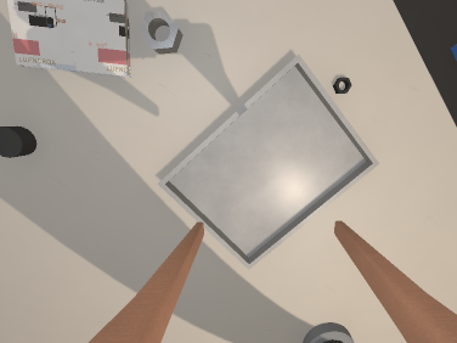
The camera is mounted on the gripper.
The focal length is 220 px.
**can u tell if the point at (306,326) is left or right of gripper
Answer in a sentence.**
Horizontally, the point at (306,326) is offset from the gripper to the right.

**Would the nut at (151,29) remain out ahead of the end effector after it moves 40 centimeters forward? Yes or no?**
no

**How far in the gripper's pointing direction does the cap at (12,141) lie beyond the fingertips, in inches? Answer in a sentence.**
Ignoring sideways offset, the cap at (12,141) is ahead of the fingertips along the gripper's pointing direction by 5.6 inches.

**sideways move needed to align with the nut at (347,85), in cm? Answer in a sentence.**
For the fingers to line up with the nut at (347,85), the hand should shift 11.6 centimeters right.

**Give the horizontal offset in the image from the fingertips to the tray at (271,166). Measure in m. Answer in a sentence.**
With respect to the gripper tips, the lateral displacement of the tray at (271,166) is 0.016 meters right.

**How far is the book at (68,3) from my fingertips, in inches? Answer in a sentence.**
Distance from the claw tips to the book at (68,3) is estimated at 13.2 inches.

